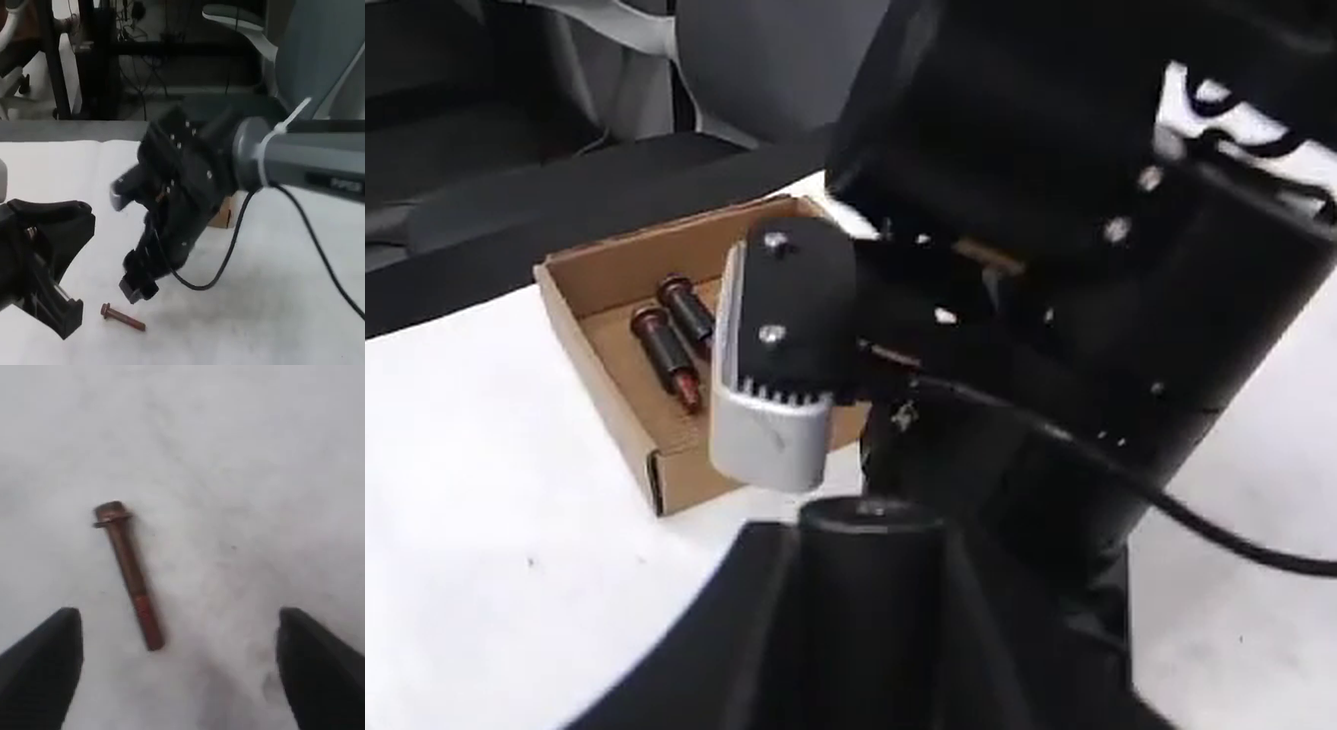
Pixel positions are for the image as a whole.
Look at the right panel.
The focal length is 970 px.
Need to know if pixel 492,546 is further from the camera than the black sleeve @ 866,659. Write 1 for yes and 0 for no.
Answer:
1
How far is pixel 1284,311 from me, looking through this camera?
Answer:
Roughly 8.3 inches
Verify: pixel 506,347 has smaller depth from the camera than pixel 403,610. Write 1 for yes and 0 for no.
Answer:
0
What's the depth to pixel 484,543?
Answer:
Roughly 15.7 inches
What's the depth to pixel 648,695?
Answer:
Roughly 3.1 inches
